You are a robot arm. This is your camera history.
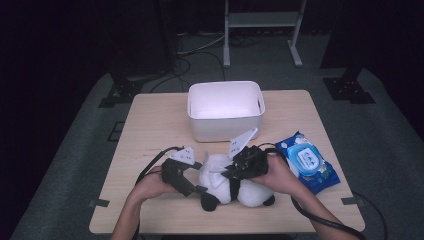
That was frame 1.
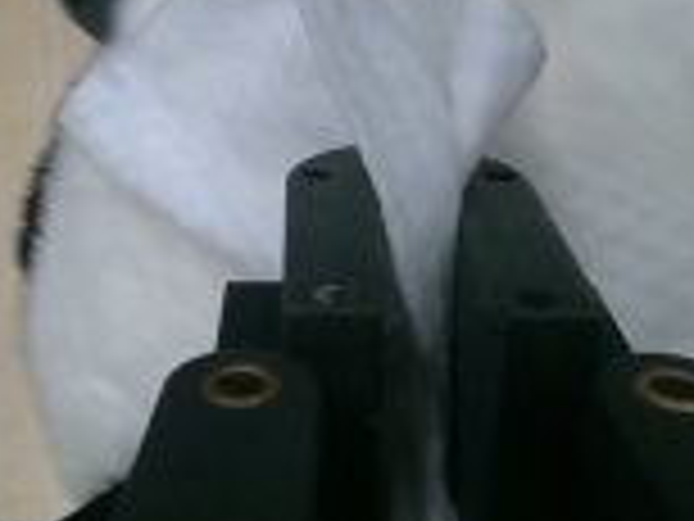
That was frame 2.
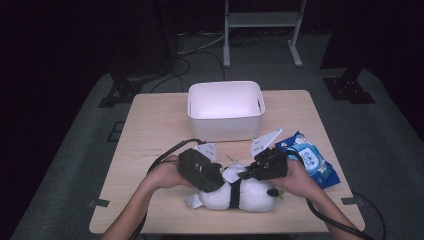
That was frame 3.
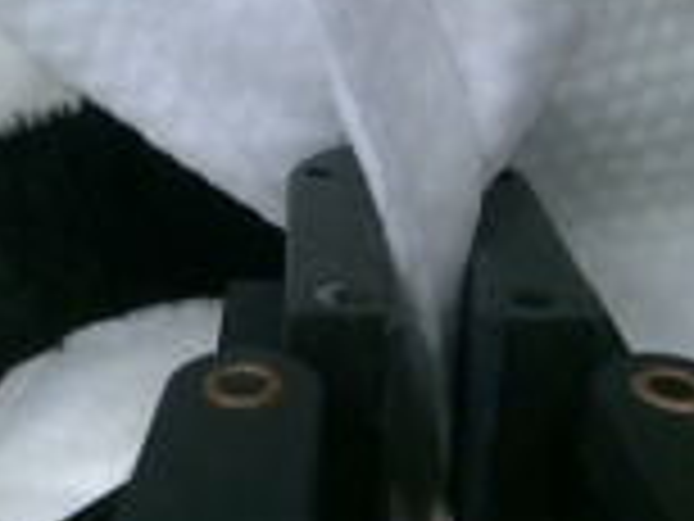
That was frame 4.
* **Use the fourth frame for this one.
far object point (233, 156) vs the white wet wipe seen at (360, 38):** point (233, 156)
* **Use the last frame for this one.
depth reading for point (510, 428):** 7.9 cm
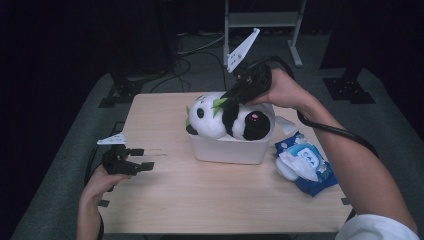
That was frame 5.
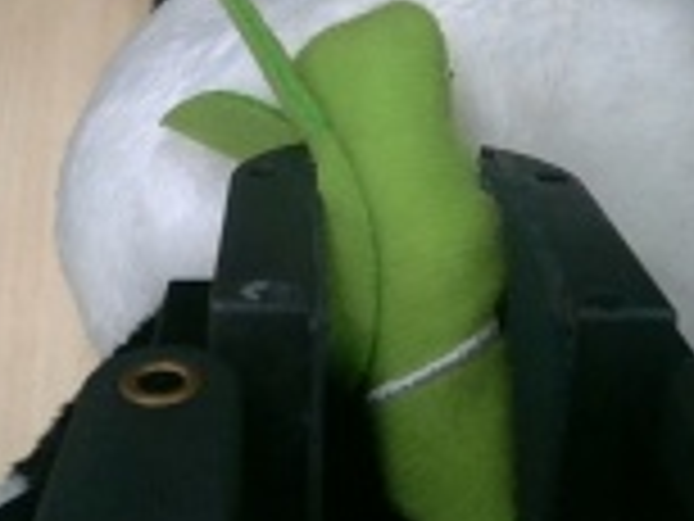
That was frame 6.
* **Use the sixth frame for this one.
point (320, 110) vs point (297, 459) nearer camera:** point (297, 459)
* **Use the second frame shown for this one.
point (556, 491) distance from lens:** 8.0 cm
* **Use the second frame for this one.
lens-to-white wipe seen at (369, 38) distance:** 9.8 cm
